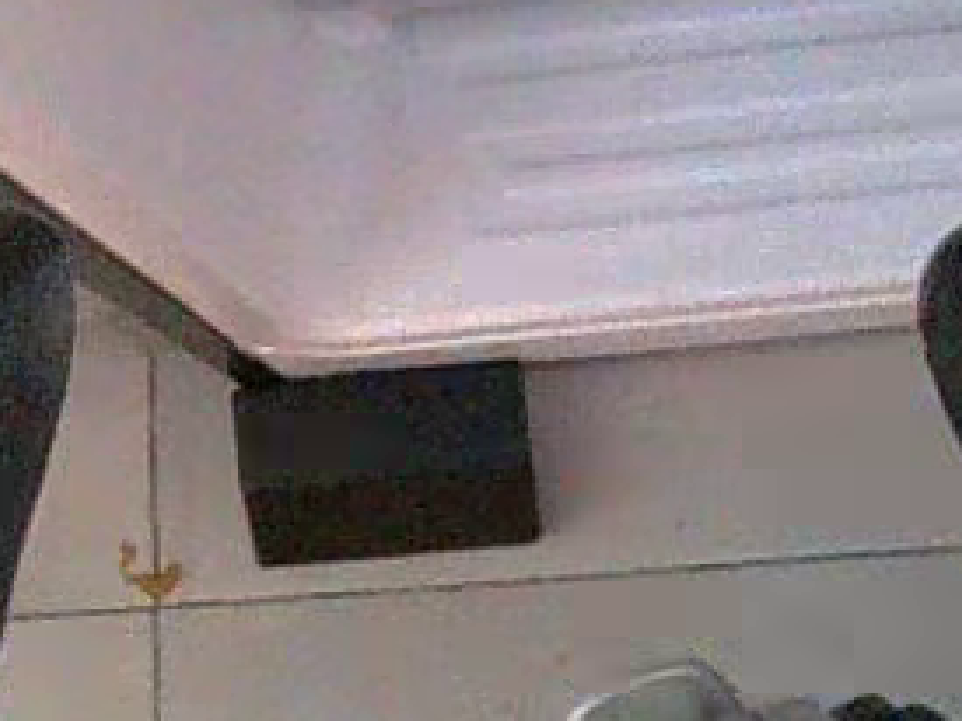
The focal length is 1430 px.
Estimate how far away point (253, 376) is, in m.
0.523
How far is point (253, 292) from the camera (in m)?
0.454
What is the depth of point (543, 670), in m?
0.532
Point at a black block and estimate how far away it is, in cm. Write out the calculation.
Location: (393, 460)
Edge pixels: (243, 477), (529, 451)
Span in pixels = sqrt((529 - 243)**2 + (477 - 451)**2) = 287 px
Actual span ~ 10.6 cm
Depth = focal length * actual span / span in pixels = 1430 * 10.6 / 287 = 52.8 cm
